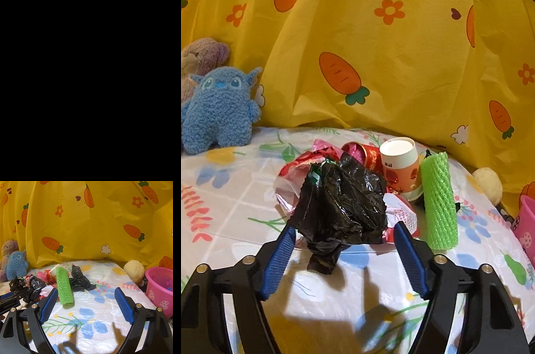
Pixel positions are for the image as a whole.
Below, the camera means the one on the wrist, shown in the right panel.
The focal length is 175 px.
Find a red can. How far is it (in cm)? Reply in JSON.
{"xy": [367, 153], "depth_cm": 25.0}
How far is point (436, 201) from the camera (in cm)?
19.0
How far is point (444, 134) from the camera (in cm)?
39.9
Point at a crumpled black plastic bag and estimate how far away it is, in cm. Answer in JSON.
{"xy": [343, 206], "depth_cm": 11.4}
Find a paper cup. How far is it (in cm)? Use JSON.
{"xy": [400, 168], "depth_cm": 23.2}
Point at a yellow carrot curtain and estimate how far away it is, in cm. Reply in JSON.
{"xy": [404, 71], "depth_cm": 33.2}
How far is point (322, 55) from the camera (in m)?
0.34
